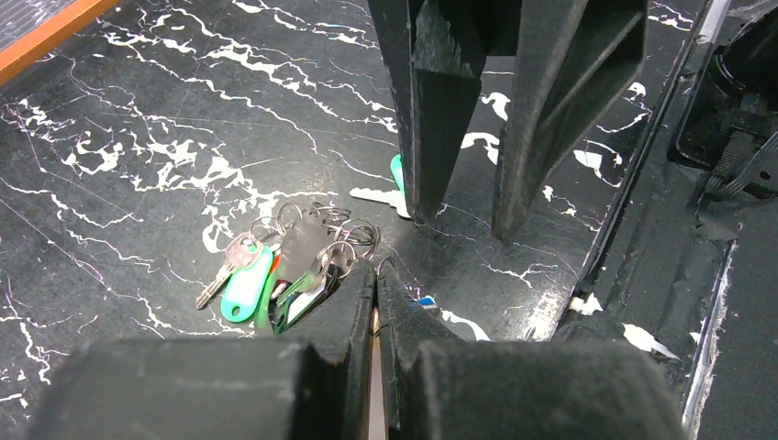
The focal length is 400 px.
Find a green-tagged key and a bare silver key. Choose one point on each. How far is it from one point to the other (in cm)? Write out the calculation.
Green-tagged key: at (241, 297), depth ~ 23.4 cm
Bare silver key: at (241, 256), depth ~ 24.7 cm
Offset in the image plane ~ 2.4 cm
Depth offset = 24.7 - 23.4 = 1.3 cm
Distance = sqrt(offset in the image plane**2 + depth offset**2) = sqrt(2.4**2 + 1.3**2) = 2.7 cm
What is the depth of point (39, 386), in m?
0.218
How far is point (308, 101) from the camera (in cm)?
30.3
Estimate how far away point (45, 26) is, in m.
0.315
